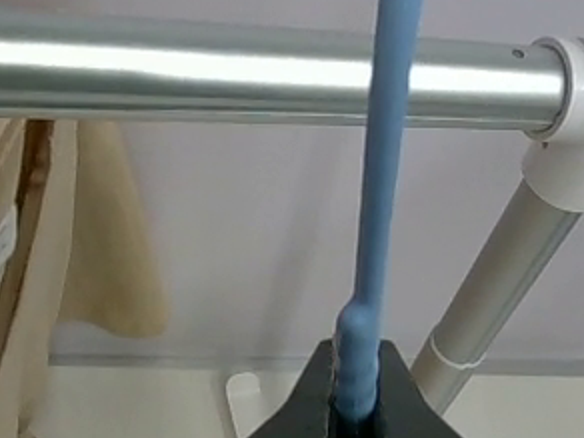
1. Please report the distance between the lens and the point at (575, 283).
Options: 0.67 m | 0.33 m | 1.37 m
0.67 m
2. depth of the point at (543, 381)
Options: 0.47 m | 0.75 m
0.75 m
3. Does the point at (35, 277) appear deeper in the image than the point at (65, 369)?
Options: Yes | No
No
